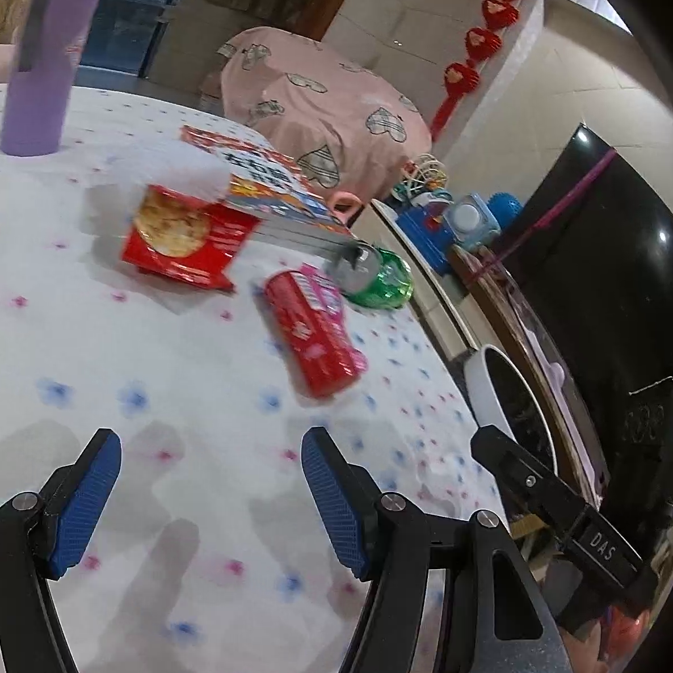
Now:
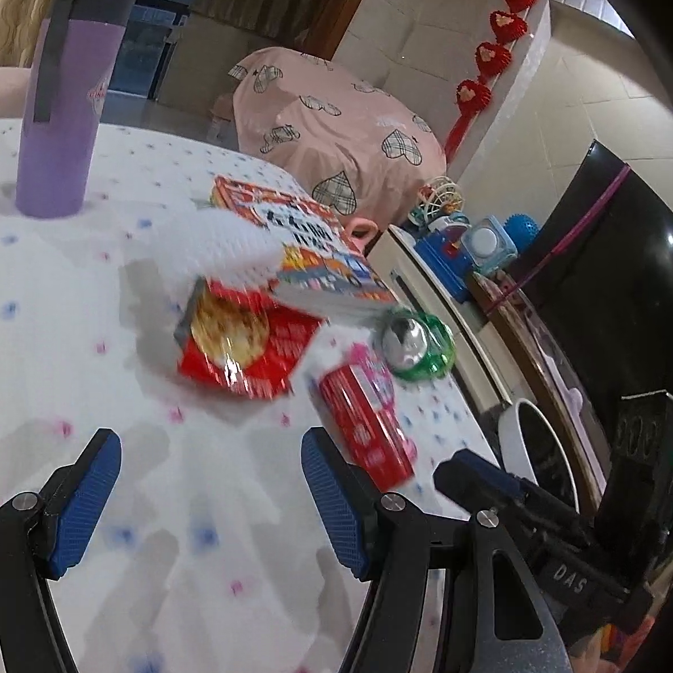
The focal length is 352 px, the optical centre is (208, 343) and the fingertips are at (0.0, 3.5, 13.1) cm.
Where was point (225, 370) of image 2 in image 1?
[165, 257]
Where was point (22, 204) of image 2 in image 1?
[5, 146]
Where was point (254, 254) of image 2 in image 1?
[200, 171]
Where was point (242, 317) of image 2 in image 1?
[184, 217]
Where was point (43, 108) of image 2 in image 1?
[27, 60]
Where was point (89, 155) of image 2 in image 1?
[65, 103]
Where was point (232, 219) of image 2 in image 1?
[185, 147]
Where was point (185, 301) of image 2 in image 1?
[136, 207]
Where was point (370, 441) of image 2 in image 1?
[310, 336]
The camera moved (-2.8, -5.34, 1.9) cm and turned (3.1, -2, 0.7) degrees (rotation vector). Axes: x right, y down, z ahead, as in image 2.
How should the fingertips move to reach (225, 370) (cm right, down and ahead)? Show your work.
Match in image 1: (165, 257)
Lens distortion: small
Without the rotation = (165, 257) rotated by (-3.1, 2, -0.7) degrees = (177, 278)
Shift in y = 278 - 370 = -92 px
Pixels from centre = 278 - 343 = -65 px
Depth = (focal length × move down - pixels from centre × move ahead) / shift = (352 × (-5.34) - (-65) × 1.9) / (-92) = (-1879.68 - (-123.5)) / (-92) = -1756.18 / (-92) = 19.1 cm
Right of the camera = (x - centre x) × depth / focal length = (225 - 208) × 19.1 / 352 = 0.9 cm
Down from the camera = (y - centre y) × depth / focal length = (370 - 343) × 19.1 / 352 = 1.5 cm
From the fingertips = (right, down, depth) - fingertips = (0.9, 1.5, 19.1) - (0.0, 3.5, 13.1) = (0.9, -2.0, 6.0) cm
Would closing now pinch that exact spot? no
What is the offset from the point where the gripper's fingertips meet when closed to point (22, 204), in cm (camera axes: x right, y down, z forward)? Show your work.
Match in image 1: (5, 146)
Lens distortion: too large to triangulate
Estimated depth ≈ 24.3 cm
Right of the camera ≈ -15.3 cm
Down from the camera ≈ -11.4 cm
From the fingertips = (right, down, depth) - fingertips = (-15.3, -11.4, 24.3) - (0.0, 3.5, 13.1) = (-15.3, -14.9, 11.2) cm
Would closing now pinch that exact spot? no
